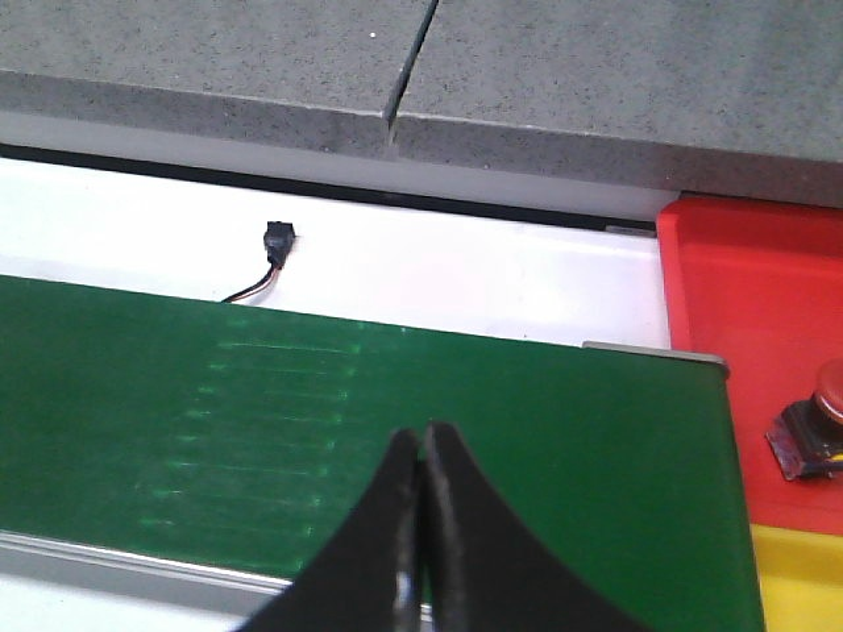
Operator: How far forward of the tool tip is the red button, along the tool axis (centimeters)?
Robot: About 21.0 centimetres.
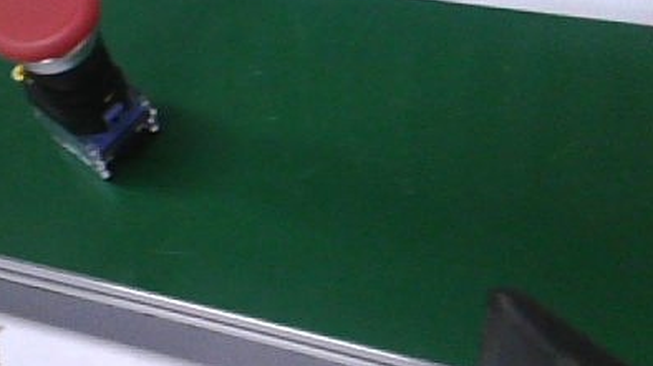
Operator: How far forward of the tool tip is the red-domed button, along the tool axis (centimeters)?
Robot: About 13.7 centimetres.
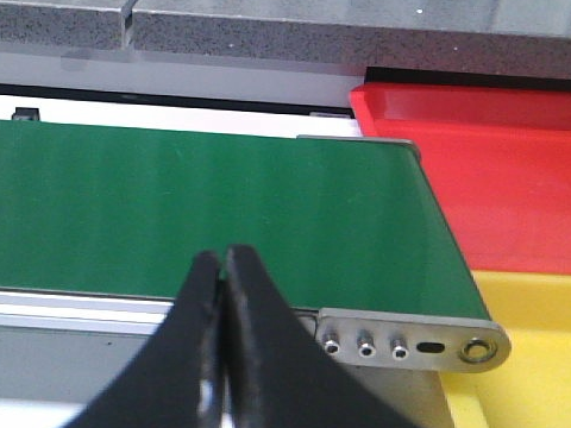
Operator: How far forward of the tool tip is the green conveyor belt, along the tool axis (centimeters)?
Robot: About 17.5 centimetres.
